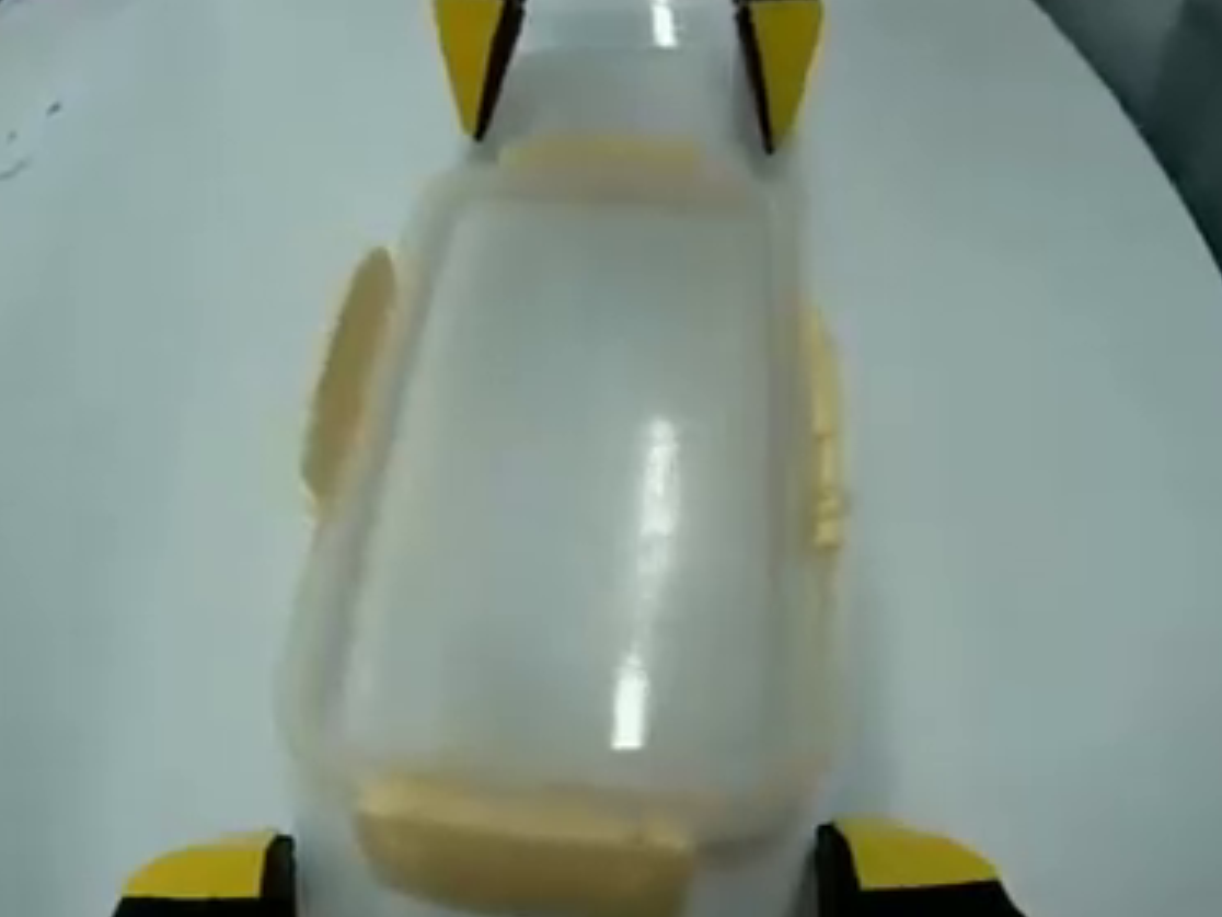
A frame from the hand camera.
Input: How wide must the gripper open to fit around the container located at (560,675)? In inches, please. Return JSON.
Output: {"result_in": 4.7}
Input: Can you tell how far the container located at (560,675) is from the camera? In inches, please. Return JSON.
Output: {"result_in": 5.6}
